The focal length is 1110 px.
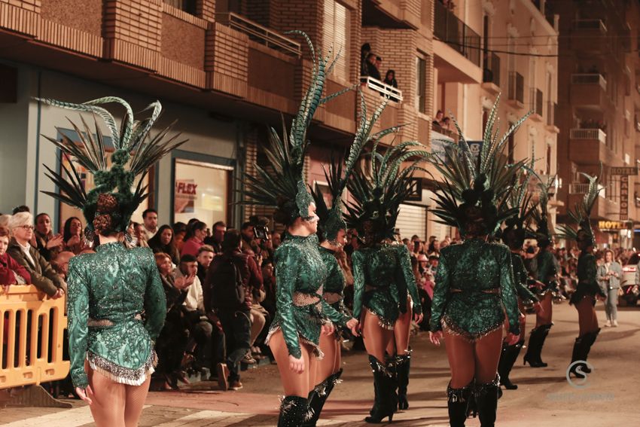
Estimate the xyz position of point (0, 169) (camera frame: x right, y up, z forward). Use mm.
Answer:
(-4518, 628, 15648)

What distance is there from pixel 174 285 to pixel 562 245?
152ft

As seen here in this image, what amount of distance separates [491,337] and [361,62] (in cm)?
1971

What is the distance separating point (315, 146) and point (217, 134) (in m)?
4.59

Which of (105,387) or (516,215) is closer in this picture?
(105,387)

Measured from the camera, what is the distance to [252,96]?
20172mm

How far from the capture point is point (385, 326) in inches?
412

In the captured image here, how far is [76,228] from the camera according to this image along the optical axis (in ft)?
43.3

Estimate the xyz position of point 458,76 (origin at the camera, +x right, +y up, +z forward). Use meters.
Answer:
(4.59, 4.53, 36.59)

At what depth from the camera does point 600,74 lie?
61.4 meters

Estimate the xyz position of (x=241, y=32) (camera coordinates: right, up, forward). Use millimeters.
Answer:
(-1531, 3532, 21547)

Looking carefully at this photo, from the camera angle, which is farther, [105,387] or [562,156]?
[562,156]

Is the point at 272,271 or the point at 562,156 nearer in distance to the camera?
the point at 272,271

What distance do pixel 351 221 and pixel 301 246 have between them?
3643mm

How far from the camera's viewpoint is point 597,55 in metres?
62.5

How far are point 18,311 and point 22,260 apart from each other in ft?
1.72

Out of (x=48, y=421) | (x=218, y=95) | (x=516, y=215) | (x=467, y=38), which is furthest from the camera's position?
(x=467, y=38)

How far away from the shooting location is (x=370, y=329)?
10500 millimetres

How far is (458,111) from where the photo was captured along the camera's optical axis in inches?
1499

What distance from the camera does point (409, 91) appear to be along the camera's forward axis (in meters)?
30.1

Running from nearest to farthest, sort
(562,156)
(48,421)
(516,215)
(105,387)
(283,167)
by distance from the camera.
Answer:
1. (105,387)
2. (283,167)
3. (48,421)
4. (516,215)
5. (562,156)

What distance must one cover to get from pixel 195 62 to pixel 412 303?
27.7 feet

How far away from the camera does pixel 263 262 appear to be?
1631 cm
